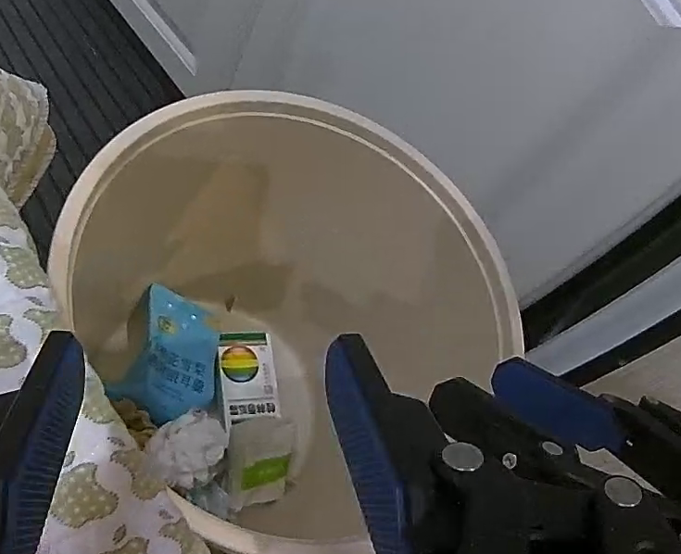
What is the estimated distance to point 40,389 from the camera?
0.090 meters

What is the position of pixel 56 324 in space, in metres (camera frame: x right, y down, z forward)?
(-0.088, 0.017, 0.163)

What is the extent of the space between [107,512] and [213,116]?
23.6cm

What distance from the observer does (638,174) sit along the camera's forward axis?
0.403 meters

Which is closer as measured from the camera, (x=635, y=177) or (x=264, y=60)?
(x=635, y=177)

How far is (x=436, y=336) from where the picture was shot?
39.0cm

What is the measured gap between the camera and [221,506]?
0.423 meters

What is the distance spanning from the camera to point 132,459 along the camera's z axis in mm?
155

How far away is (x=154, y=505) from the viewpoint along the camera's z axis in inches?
5.94

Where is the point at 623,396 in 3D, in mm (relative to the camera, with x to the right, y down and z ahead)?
(206, 88, 369)

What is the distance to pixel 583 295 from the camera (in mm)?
499

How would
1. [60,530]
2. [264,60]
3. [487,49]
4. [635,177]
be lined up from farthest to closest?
[264,60] → [487,49] → [635,177] → [60,530]

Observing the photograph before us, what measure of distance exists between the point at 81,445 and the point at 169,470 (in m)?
0.263

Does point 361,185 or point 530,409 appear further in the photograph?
point 361,185

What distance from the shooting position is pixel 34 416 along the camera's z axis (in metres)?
0.084

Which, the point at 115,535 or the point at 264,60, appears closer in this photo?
the point at 115,535

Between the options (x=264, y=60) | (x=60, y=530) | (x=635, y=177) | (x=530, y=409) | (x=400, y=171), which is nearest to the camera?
(x=60, y=530)

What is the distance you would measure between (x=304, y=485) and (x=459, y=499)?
0.402 m

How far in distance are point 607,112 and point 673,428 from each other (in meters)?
0.280

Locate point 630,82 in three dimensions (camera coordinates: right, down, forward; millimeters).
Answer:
(226, -134, 373)

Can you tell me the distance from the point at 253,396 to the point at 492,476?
40.9 centimetres

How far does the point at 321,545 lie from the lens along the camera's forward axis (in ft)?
0.741

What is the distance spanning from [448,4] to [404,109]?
12.0 centimetres
